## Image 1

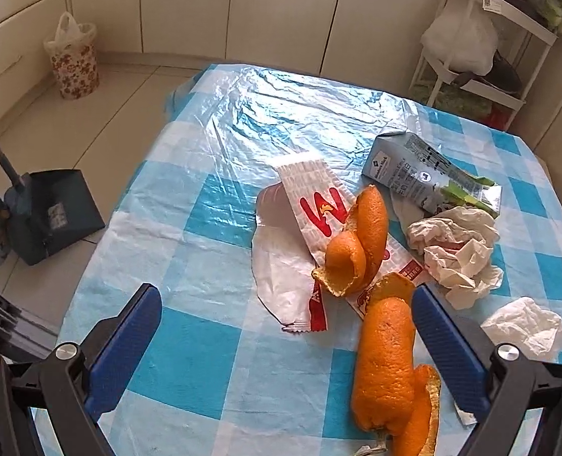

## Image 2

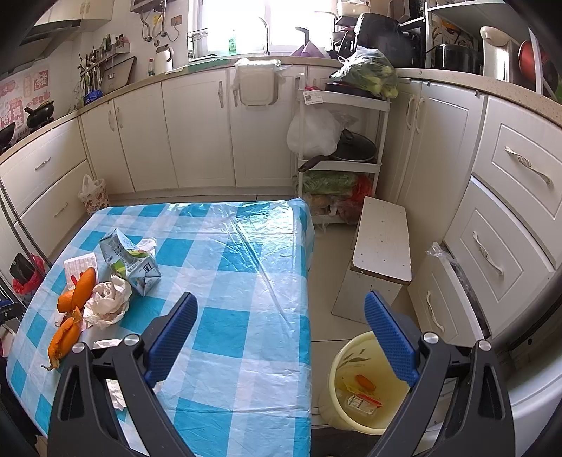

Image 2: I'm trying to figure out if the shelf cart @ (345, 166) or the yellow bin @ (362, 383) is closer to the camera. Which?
the yellow bin
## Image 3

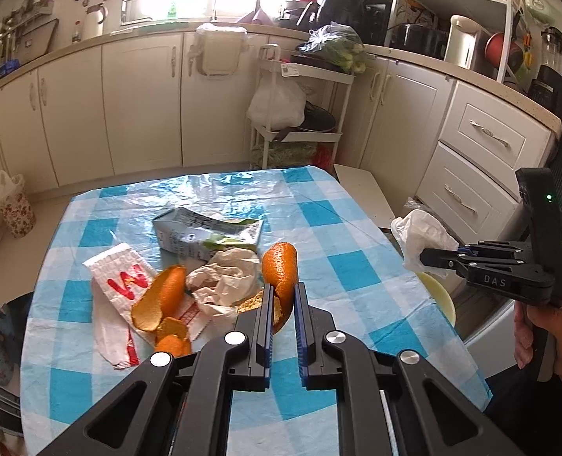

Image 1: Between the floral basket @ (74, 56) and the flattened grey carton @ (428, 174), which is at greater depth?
the floral basket
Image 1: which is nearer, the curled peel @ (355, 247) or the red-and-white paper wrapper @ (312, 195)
the curled peel
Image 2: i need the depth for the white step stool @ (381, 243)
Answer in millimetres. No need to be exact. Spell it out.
five hundred sixty-eight millimetres
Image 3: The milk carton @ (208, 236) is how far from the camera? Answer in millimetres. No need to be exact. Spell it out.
two hundred fifty-one millimetres
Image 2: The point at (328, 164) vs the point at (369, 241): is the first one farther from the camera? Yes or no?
yes
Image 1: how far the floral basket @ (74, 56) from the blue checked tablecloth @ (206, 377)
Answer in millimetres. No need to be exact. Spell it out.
one thousand one hundred seventy-three millimetres
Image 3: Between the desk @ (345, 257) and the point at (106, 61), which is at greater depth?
the point at (106, 61)
